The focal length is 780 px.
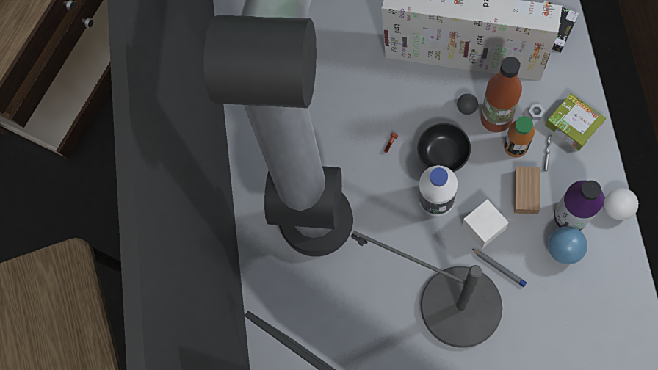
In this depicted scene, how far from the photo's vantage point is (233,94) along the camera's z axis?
89.4cm

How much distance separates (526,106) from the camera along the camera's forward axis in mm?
1470

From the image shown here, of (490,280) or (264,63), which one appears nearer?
(264,63)

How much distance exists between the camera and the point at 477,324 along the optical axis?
1.351 meters

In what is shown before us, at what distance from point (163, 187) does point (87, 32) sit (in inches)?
64.81

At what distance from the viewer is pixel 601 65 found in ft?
7.481

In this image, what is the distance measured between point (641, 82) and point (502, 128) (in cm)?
100.9

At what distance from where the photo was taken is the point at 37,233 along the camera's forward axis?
2.319 m

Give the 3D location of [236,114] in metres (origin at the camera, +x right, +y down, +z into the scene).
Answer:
(-0.182, -0.138, 1.530)

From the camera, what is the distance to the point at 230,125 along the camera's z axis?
152.5cm

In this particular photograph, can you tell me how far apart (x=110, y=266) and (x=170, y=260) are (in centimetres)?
104.4

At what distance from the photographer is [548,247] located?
1357 mm

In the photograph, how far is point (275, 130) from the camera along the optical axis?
99.0 cm

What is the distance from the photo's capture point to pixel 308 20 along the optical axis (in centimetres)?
88.7

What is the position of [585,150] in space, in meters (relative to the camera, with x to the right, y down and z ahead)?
(0.475, -0.065, 1.434)

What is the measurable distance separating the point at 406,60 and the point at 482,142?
0.729ft

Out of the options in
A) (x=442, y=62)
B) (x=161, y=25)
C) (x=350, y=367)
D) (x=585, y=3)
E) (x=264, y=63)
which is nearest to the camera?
(x=264, y=63)

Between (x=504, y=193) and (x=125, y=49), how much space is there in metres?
0.769

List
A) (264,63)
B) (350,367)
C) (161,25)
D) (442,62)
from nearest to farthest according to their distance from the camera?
(264,63), (161,25), (350,367), (442,62)

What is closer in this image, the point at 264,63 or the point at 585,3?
the point at 264,63

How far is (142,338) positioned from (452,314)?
2.196 feet

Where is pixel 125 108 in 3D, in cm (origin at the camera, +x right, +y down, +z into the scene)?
(-24.2, -9.1, 92.4)

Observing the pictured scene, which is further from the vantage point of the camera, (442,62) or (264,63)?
(442,62)
